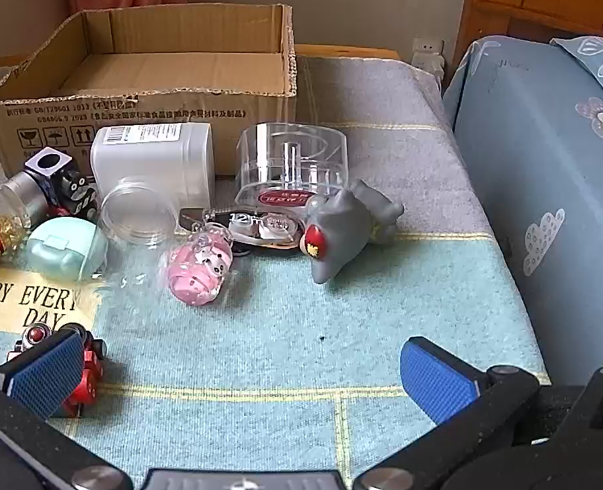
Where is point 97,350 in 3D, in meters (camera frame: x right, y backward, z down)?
(-0.114, -0.258, 0.061)

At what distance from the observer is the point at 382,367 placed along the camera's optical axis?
281 millimetres

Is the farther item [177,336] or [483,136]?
[483,136]

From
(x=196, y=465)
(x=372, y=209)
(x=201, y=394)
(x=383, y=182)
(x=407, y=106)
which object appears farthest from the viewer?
(x=407, y=106)

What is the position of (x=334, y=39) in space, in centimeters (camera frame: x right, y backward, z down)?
(9.6, -122.9, -54.1)

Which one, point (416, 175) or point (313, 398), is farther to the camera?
point (416, 175)

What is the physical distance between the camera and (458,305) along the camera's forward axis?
31.9 cm

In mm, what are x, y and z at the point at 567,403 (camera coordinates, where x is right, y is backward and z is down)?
(55, -86, 32)

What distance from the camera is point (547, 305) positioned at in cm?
68.1

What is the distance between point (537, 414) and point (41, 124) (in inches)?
14.75

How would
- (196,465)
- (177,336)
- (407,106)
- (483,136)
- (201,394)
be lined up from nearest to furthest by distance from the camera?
(196,465), (201,394), (177,336), (407,106), (483,136)

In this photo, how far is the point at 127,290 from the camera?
1.002ft

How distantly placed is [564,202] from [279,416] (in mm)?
592

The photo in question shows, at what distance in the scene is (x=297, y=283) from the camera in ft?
1.058

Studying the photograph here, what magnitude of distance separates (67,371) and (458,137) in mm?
1126

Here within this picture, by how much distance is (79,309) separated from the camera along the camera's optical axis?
29.1 cm

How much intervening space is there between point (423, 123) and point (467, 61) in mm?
694

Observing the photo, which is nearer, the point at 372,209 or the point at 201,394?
the point at 201,394

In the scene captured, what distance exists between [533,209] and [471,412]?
0.769 m

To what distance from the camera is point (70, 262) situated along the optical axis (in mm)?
297

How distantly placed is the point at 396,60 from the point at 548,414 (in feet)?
1.873

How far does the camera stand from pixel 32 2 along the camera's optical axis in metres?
0.733

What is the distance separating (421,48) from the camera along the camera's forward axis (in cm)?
124.8
